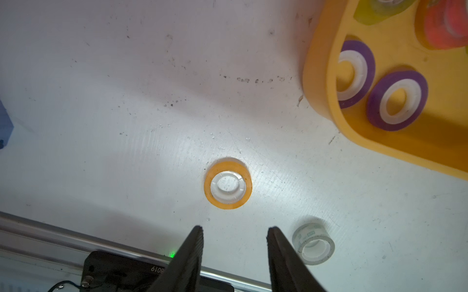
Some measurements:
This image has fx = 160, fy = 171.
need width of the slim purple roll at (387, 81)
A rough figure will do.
5 cm.
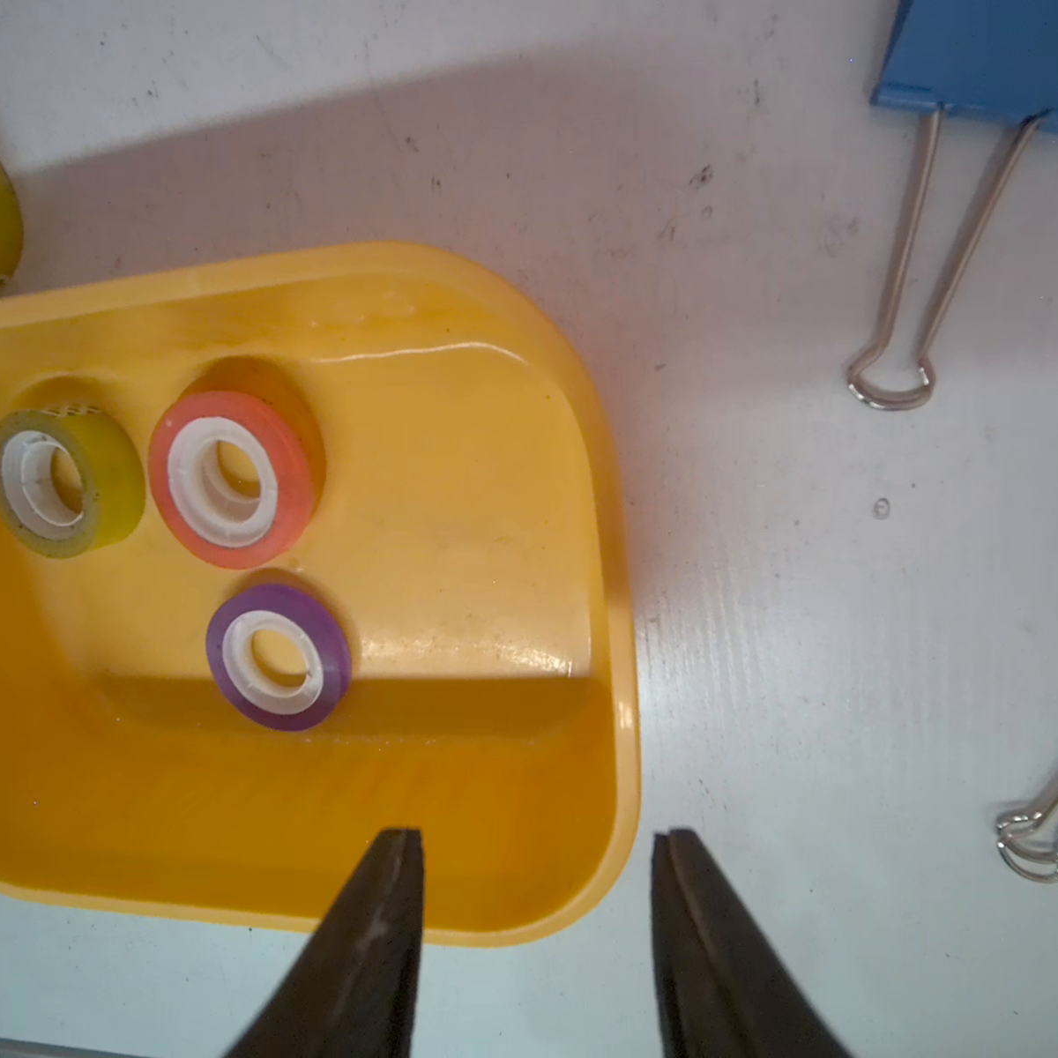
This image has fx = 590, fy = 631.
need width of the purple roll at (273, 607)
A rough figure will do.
5 cm.
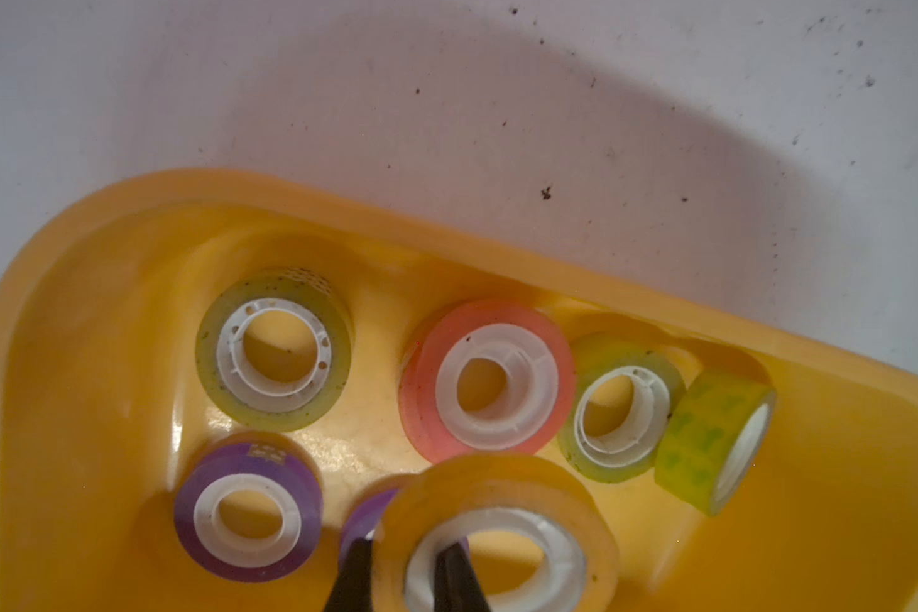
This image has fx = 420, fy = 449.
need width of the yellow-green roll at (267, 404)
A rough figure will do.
5 cm.
